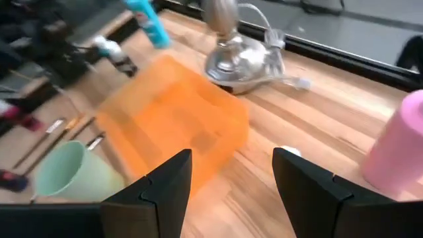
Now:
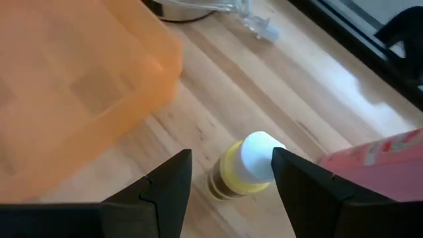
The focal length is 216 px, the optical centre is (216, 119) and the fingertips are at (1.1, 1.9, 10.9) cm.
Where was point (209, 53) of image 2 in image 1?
[265, 106]
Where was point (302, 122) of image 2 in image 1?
[341, 137]
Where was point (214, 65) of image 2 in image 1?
[270, 113]
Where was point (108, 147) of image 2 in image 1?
[212, 174]
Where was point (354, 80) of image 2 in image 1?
[381, 99]
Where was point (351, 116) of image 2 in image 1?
[383, 125]
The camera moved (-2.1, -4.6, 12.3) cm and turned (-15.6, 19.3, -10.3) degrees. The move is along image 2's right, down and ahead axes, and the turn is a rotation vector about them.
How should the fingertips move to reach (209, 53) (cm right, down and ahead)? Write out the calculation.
Match in image 1: (265, 106)
Lens distortion: small
Without the rotation = (265, 106) rotated by (15.6, -19.3, 10.3) degrees = (199, 48)
Shift in x = 199 - 209 = -10 px
Pixels from centre = 199 - 216 = -17 px
Depth = (focal length × move right - pixels from centre × move ahead) / shift = (216 × (-2.1) - (-17) × 12.3) / (-10) = (-453.6 - (-209.1)) / (-10) = -244.5 / (-10) = 24.4 cm
Right of the camera = (x - centre x) × depth / focal length = (209 - 216) × 24.4 / 216 = -0.8 cm
Down from the camera = (y - centre y) × depth / focal length = (53 - 119) × 24.4 / 216 = -7.5 cm
From the fingertips = (right, down, depth) - fingertips = (-0.8, -7.5, 24.4) - (1.1, 1.9, 10.9) = (-1.9, -9.4, 13.5) cm
Between the fingers? no
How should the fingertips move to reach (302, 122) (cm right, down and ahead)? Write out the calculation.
Match in image 1: (341, 137)
Lens distortion: small
Without the rotation = (341, 137) rotated by (15.6, -19.3, 10.3) degrees = (258, 92)
Shift in x = 258 - 302 = -44 px
Pixels from centre = 258 - 216 = 42 px
Depth = (focal length × move right - pixels from centre × move ahead) / shift = (216 × (-2.1) - 42 × 12.3) / (-44) = (-453.6 - 516.6) / (-44) = -970.2 / (-44) = 22.1 cm
Right of the camera = (x - centre x) × depth / focal length = (302 - 216) × 22.1 / 216 = 8.8 cm
Down from the camera = (y - centre y) × depth / focal length = (122 - 119) × 22.1 / 216 = 0.3 cm
From the fingertips = (right, down, depth) - fingertips = (8.8, 0.3, 22.1) - (1.1, 1.9, 10.9) = (7.7, -1.6, 11.2) cm
Between the fingers? no
